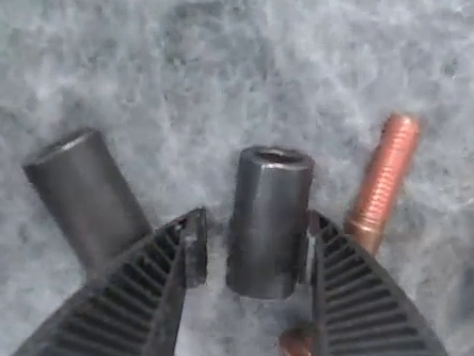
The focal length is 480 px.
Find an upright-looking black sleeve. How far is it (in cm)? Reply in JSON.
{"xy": [269, 218], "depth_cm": 12.1}
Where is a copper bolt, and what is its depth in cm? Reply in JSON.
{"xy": [382, 179], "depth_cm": 12.8}
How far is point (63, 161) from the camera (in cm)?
11.2
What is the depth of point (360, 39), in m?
0.13
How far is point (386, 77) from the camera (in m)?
0.13
